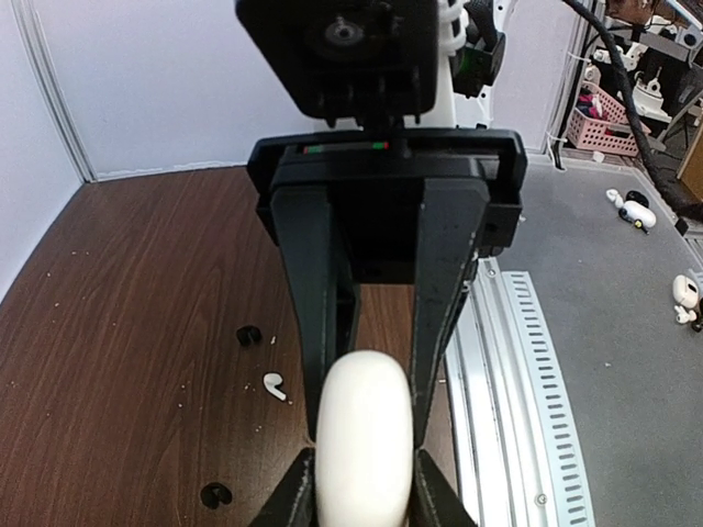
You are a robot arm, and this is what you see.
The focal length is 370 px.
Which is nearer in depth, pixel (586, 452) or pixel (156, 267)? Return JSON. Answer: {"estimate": "pixel (586, 452)"}
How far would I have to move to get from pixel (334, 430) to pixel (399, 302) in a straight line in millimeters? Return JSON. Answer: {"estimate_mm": 353}
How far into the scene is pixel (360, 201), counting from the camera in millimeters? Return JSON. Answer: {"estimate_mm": 121}
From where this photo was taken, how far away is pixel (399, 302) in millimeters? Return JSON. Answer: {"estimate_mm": 425}
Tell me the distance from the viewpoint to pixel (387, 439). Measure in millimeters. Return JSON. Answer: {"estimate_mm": 74}
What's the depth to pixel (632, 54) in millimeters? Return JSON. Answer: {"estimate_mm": 783}
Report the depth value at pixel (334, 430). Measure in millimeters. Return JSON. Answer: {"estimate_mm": 76}
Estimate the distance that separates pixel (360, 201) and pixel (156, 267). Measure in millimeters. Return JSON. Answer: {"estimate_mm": 452}
